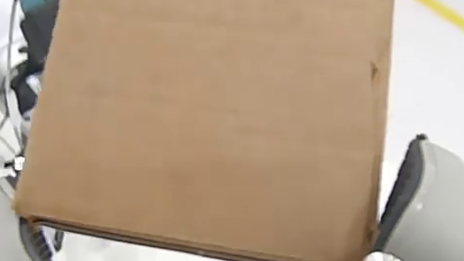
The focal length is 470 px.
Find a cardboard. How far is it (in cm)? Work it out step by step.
Position in the image: (213, 108)
Edge pixels: (46, 68), (386, 106)
Size in pixels = sqrt((386 - 46)^2 + (106 - 68)^2) = 342 px
True size: about 8.1 cm
Distance from the camera = focal length * true size / size in pixels = 470 * 8.1 / 342 = 11.1 cm
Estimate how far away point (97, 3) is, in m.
0.115
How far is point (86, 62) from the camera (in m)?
0.112
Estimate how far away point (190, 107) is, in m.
0.108
